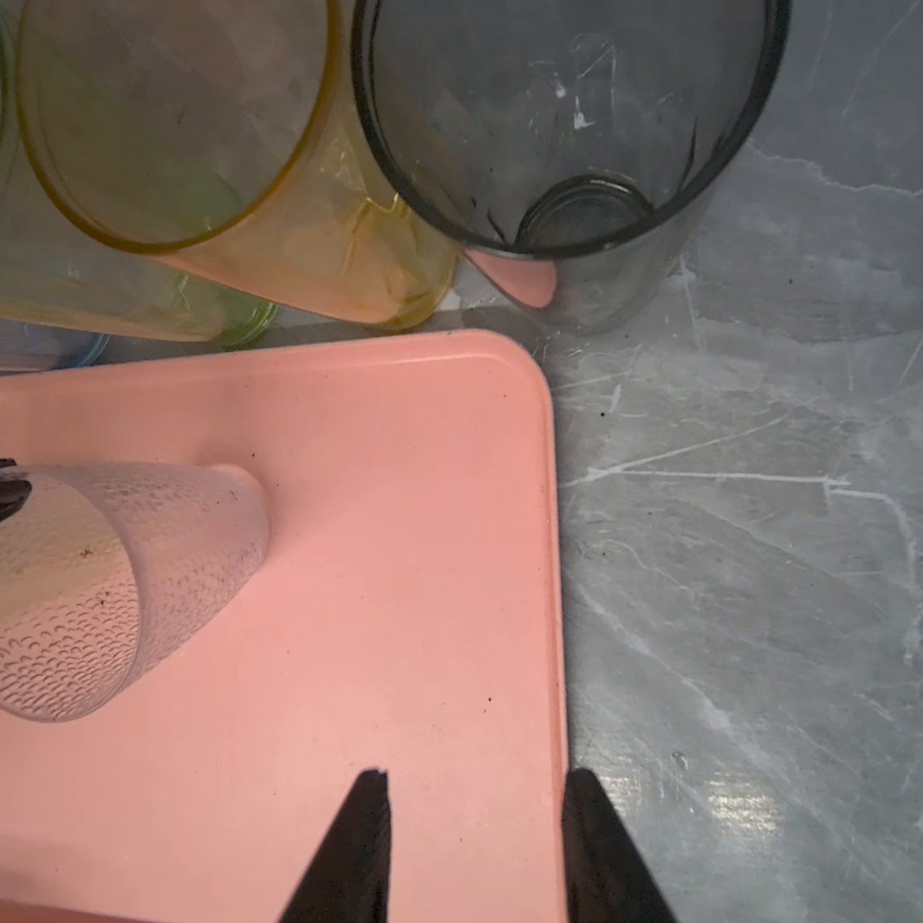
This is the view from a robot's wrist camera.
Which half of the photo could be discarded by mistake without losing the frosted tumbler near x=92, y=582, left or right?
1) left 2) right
2
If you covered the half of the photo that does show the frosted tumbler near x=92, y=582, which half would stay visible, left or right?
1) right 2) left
1
